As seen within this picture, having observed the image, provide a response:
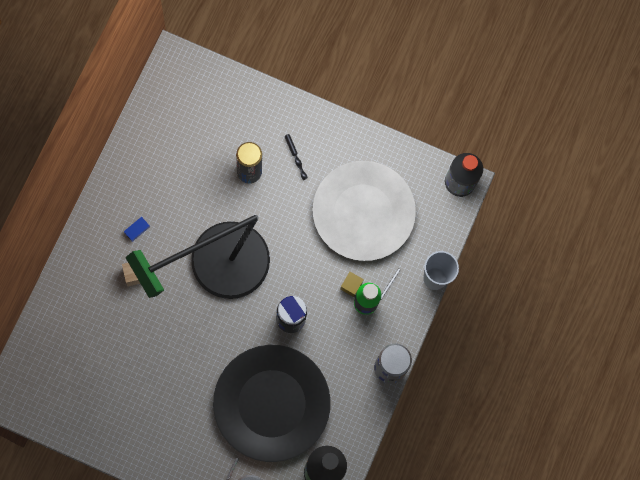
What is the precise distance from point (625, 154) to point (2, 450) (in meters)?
1.796

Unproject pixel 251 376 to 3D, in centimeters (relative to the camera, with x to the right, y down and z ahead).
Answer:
(-14.0, 27.9, 288.7)

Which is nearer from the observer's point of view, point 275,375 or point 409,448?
point 275,375

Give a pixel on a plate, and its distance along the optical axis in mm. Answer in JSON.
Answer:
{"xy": [364, 210], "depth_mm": 2979}

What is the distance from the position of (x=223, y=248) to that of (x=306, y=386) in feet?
1.096

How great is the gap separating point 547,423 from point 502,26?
108.1cm

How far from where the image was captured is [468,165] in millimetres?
2864

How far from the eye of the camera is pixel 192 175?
9.790ft

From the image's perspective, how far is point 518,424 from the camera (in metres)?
3.595

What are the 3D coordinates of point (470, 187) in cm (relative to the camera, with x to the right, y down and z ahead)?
(31.3, -10.9, 293.4)

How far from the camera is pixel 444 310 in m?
3.654

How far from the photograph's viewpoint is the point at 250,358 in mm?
2886

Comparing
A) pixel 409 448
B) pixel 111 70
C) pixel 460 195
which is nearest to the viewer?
pixel 111 70

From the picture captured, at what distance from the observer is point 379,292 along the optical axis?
2.845 meters

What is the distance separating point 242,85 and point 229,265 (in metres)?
0.401

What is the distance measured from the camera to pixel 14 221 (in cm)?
257.5

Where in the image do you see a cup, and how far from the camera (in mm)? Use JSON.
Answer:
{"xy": [440, 270], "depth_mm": 2957}

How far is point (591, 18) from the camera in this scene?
3861 millimetres
